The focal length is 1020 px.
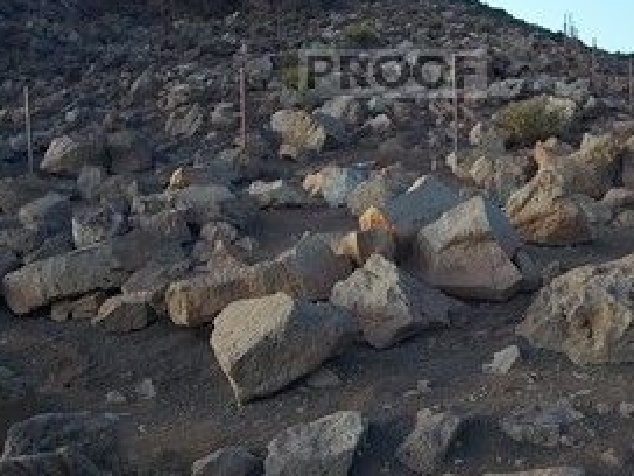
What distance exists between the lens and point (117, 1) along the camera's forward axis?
32.4 metres

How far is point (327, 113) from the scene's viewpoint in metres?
15.5

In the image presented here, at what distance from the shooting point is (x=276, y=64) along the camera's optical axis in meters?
22.8

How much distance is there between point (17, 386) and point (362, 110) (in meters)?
11.8

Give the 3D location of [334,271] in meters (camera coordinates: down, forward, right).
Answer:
(0.22, 6.52, 0.12)

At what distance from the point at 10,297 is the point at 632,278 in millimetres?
4374

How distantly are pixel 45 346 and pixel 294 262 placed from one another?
5.94 ft

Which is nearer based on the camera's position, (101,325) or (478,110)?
(101,325)

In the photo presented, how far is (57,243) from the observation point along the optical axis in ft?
26.9

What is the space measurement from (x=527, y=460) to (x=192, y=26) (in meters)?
26.7

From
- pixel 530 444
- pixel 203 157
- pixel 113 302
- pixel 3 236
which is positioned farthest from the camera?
pixel 203 157

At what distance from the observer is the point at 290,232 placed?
29.7 ft

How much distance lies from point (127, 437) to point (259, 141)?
9866 millimetres

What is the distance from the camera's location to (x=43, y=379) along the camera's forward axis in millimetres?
6472

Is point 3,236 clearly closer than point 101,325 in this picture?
No

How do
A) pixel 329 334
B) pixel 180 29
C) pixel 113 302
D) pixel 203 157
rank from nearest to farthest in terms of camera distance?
pixel 329 334 → pixel 113 302 → pixel 203 157 → pixel 180 29

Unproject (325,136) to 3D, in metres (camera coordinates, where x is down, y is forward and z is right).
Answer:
(-1.41, 14.33, 0.13)

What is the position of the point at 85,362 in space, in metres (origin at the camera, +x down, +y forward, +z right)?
(0.79, 6.53, -1.45)

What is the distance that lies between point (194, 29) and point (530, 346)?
25.2m

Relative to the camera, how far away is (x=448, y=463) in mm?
4422

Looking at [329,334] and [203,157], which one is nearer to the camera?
[329,334]

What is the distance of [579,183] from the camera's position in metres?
9.69

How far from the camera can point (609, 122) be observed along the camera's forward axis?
14.8 m
